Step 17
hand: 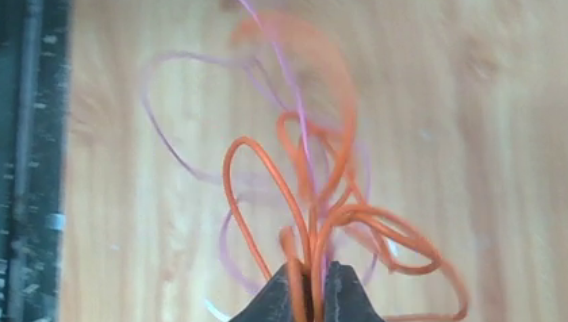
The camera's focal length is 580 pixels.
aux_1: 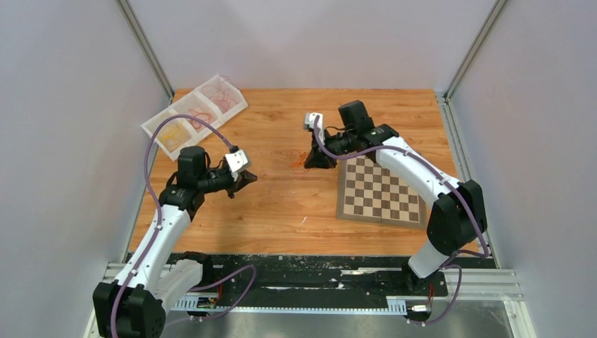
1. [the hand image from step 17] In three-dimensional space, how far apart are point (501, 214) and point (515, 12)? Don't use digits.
thirteen centimetres
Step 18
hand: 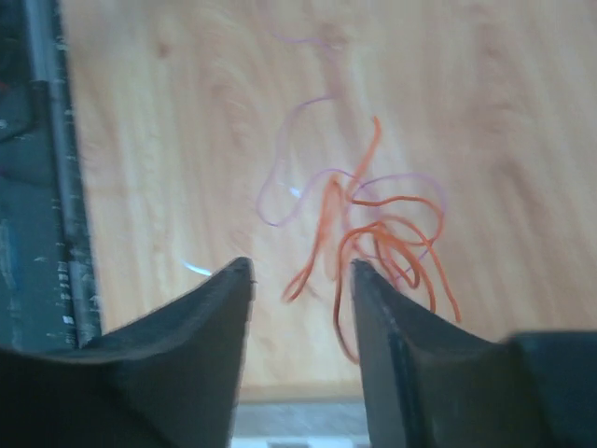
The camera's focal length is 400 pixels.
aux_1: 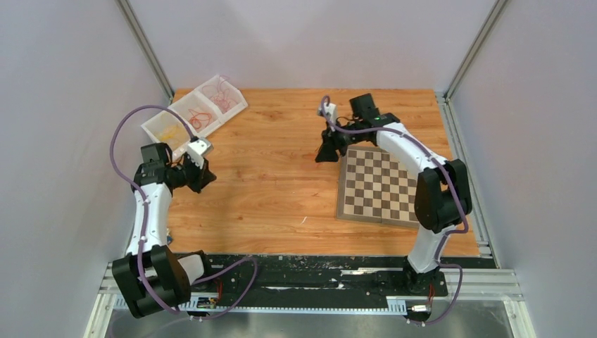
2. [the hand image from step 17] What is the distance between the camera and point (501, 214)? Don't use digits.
thirty-two centimetres
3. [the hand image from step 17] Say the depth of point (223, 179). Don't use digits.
thirty-seven centimetres
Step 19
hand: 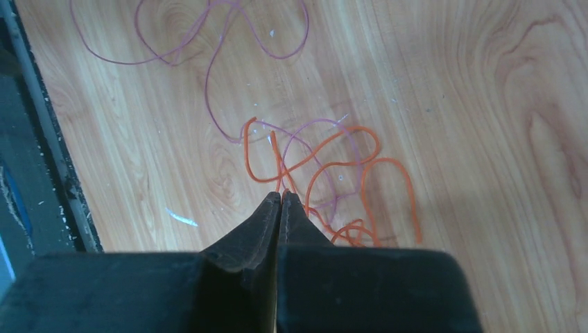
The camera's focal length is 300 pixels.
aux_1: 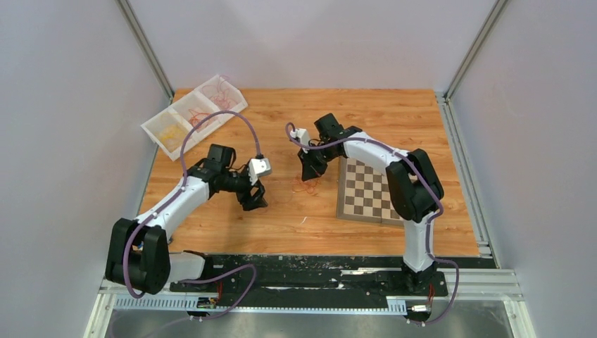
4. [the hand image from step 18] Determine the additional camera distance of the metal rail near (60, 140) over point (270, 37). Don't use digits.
nine centimetres
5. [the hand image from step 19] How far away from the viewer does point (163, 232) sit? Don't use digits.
twenty-six centimetres
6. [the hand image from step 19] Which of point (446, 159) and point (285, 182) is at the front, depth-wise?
point (446, 159)
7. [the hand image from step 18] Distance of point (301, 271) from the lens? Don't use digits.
thirty-one centimetres
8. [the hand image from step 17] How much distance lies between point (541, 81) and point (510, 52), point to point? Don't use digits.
three centimetres
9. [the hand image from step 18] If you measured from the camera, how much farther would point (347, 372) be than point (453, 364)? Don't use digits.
twenty-four centimetres
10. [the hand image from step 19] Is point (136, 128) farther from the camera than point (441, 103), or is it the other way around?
point (136, 128)
